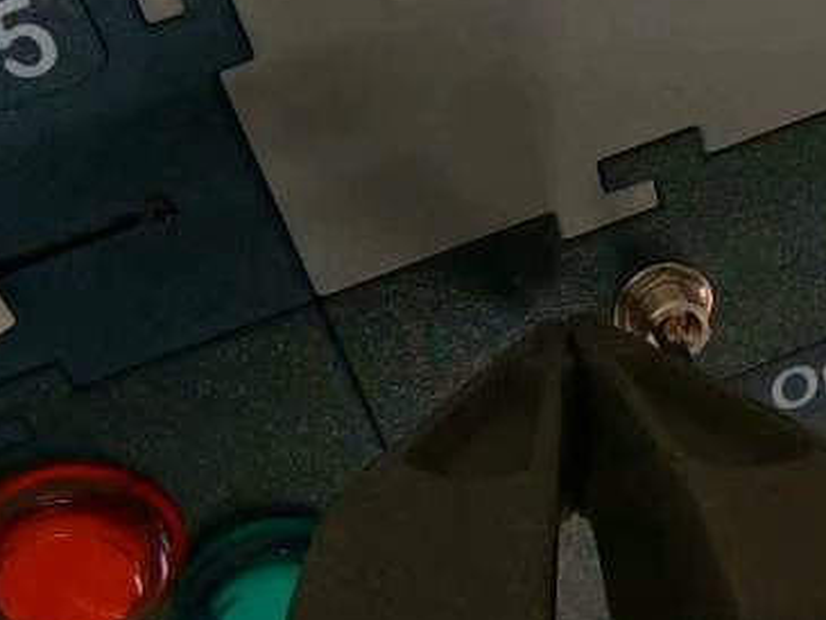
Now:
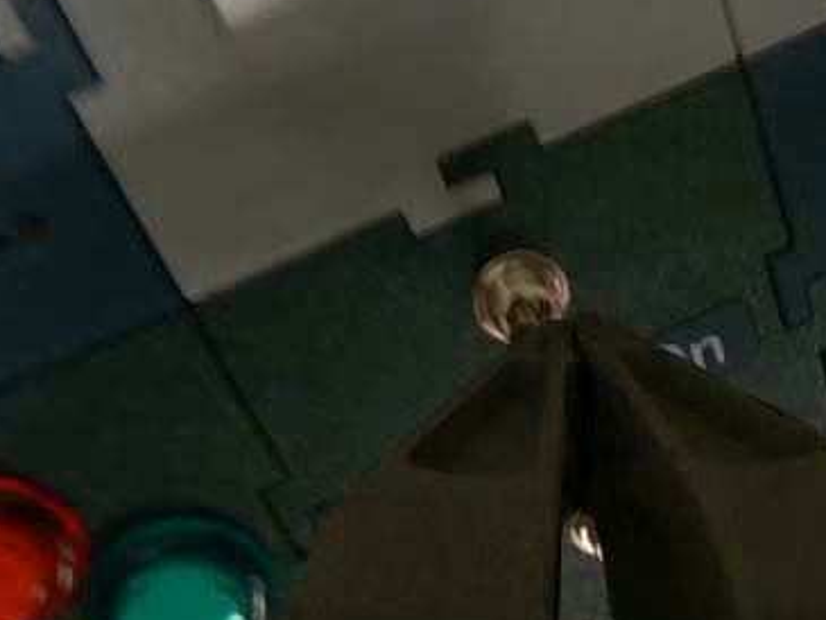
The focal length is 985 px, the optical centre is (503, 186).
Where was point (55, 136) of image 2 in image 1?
[197, 112]
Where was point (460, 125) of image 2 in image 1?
[625, 127]
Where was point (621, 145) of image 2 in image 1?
[787, 159]
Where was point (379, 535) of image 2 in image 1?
on the gripper
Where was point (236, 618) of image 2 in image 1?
out of view
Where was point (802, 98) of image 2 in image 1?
out of view
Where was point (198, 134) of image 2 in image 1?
[351, 120]
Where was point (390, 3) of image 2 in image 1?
out of view
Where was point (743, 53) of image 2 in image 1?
out of view
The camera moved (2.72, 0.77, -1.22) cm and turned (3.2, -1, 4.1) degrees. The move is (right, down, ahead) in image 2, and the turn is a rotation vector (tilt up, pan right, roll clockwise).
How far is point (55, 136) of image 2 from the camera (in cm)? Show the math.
Same point in image 1: (197, 112)
Lens distortion: small
With the camera's turn undone = (197, 112) rotated by (-3.2, 1, -4.1) degrees = (214, 189)
Parallax in x = 214 - 55 = 159 px
Pixels from centre = 214 - 503 = -289 px
Depth = (focal length * move right - pixels from centre * move ahead) / parallax = (985 * 2.72 - (-289) * (-1.22)) / 159 = (2679.2 - 352.58) / 159 = 2326.62 / 159 = 14.6 cm
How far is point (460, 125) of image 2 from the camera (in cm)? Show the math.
Same point in image 1: (625, 127)
Lens distortion: small
With the camera's turn undone = (625, 127) rotated by (-3.2, 1, -4.1) degrees = (640, 173)
Parallax in x = 640 - 460 = 180 px
Pixels from centre = 640 - 503 = 137 px
Depth = (focal length * move right - pixels from centre * move ahead) / parallax = (985 * 2.72 - 137 * (-1.22)) / 180 = (2679.2 - (-167.14)) / 180 = 2846.34 / 180 = 15.8 cm
